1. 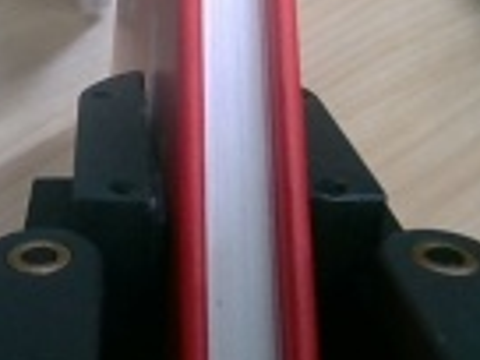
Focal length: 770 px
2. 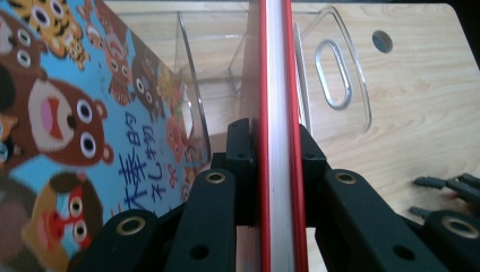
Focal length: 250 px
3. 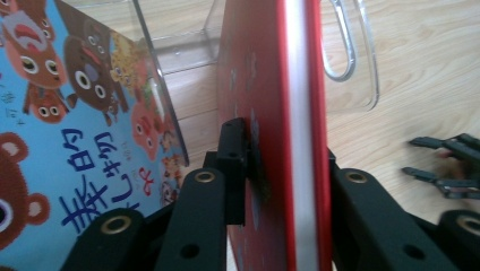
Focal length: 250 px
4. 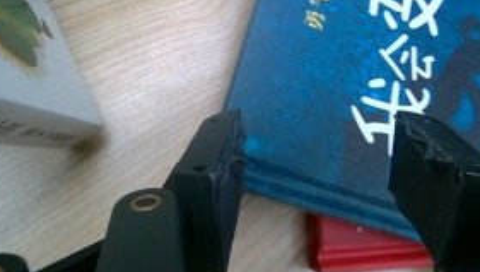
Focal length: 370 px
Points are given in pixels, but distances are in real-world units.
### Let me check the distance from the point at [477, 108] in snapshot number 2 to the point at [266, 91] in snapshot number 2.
654 mm or so.

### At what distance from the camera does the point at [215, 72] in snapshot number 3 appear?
I'd say 304 mm.

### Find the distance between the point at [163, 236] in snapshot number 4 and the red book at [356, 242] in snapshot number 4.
100 mm or so.

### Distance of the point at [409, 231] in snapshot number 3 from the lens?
I'd say 53 mm.

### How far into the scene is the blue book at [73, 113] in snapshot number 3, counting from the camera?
Roughly 137 mm from the viewpoint.

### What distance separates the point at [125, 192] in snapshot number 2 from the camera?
I'd say 149 mm.

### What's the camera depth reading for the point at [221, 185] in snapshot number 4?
Approximately 78 mm.

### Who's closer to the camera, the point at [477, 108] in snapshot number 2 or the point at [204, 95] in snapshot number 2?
The nearer one is the point at [204, 95] in snapshot number 2.

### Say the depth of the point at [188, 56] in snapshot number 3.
Its depth is about 295 mm.

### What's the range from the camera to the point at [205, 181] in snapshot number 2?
Around 74 mm.

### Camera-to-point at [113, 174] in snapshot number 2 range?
Looks like 142 mm.

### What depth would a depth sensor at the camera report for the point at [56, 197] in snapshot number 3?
110 mm from the camera.

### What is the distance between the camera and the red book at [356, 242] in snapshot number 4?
Approximately 141 mm.

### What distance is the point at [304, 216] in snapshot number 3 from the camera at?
Maybe 64 mm.

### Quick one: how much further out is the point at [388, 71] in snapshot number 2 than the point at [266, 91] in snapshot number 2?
Just about 380 mm.

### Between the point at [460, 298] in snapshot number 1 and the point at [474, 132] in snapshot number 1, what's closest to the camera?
The point at [460, 298] in snapshot number 1 is the nearer one.

